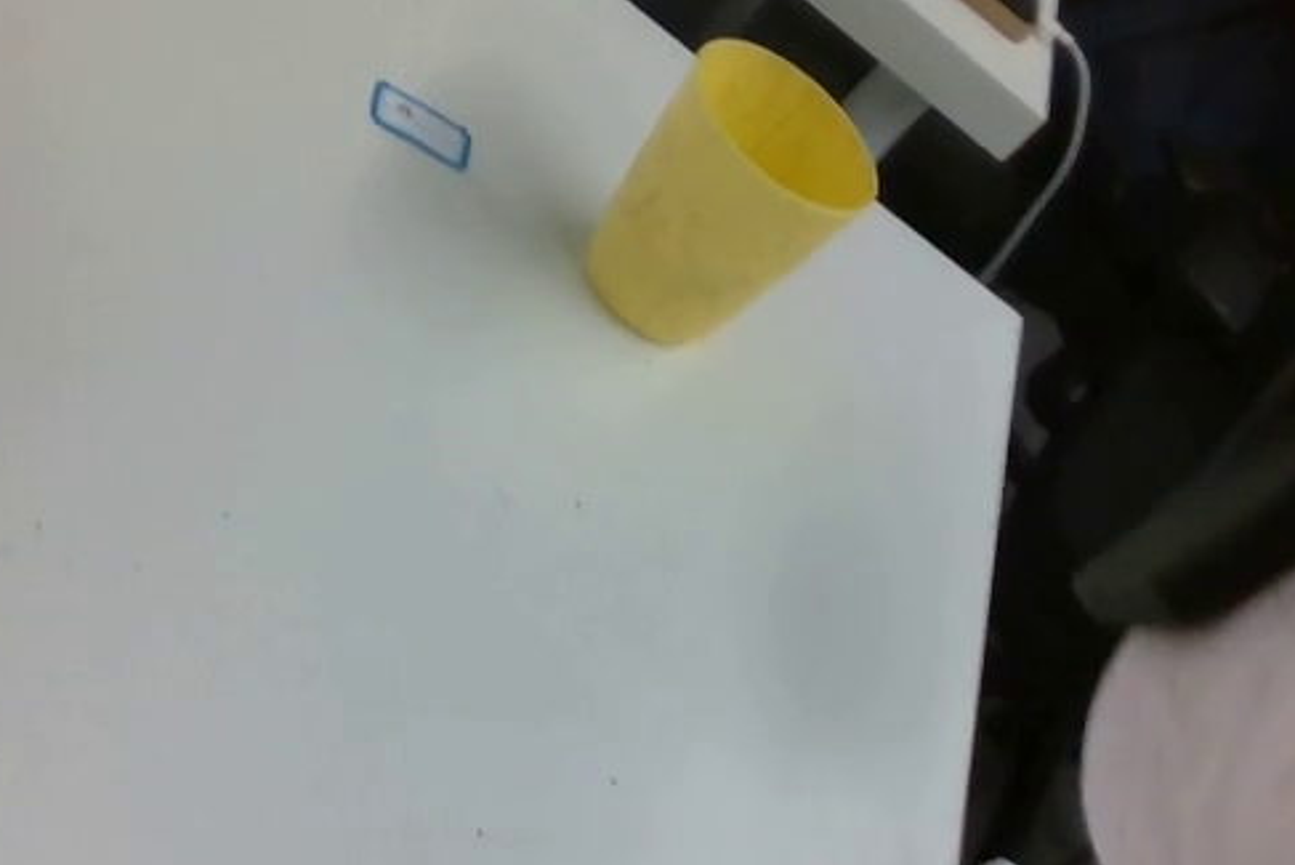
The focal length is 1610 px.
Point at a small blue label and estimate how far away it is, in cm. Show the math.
Location: (418, 123)
Endpoints: (371, 96), (470, 155)
Apparent span = sqrt((470 - 371)**2 + (155 - 96)**2) = 115 px
Real span ~ 4.1 cm
Depth = focal length * real span / apparent span = 1610 * 4.1 / 115 = 57.4 cm
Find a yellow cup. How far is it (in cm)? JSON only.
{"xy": [732, 195], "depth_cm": 52.8}
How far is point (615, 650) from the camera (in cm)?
47.9
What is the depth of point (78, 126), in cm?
48.2
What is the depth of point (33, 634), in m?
0.36
